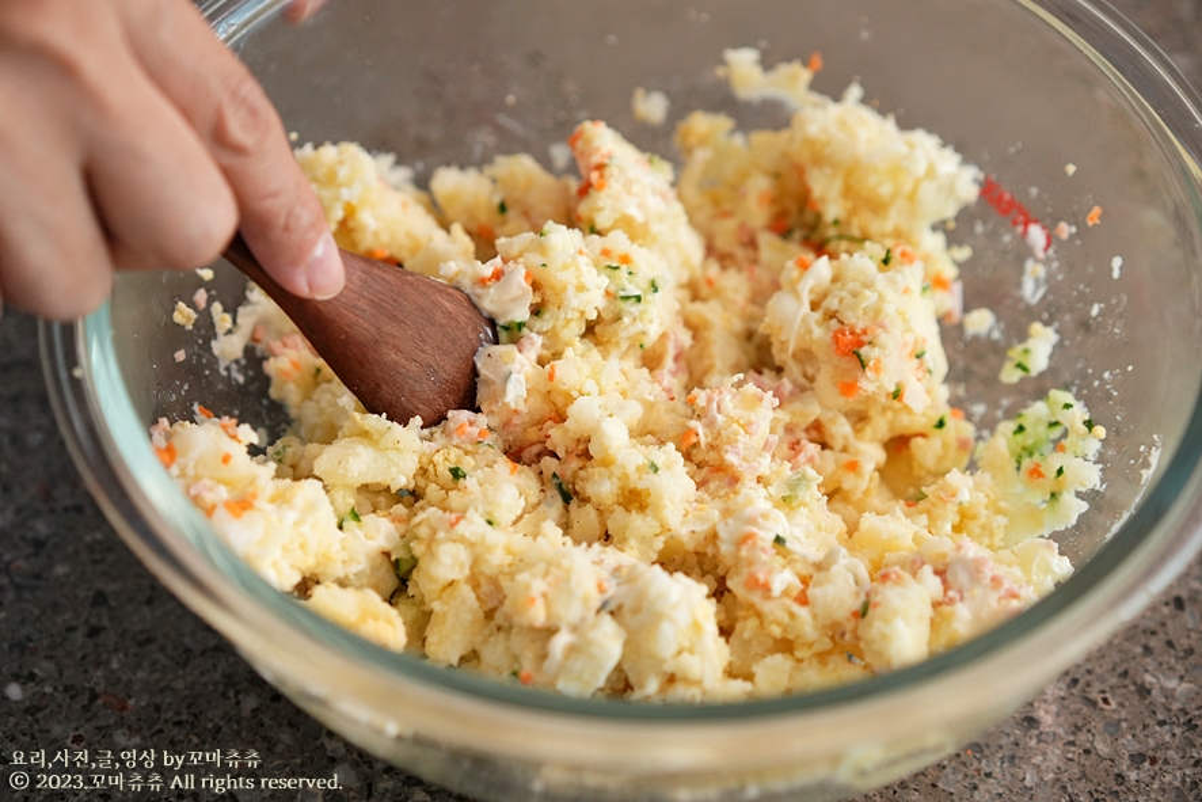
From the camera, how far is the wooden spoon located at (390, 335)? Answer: Around 0.340 metres.
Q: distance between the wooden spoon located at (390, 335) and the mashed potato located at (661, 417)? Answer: Around 0.066 metres.
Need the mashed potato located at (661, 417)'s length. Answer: Around 0.206 metres.
